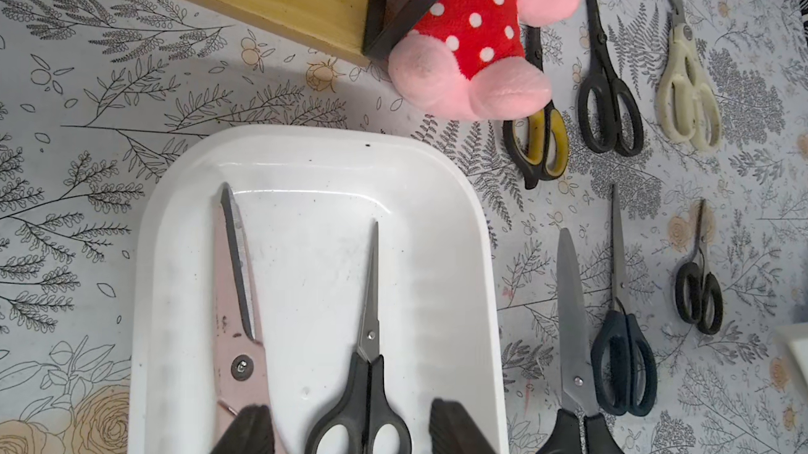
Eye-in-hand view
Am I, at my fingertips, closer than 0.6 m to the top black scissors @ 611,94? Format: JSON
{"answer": true}

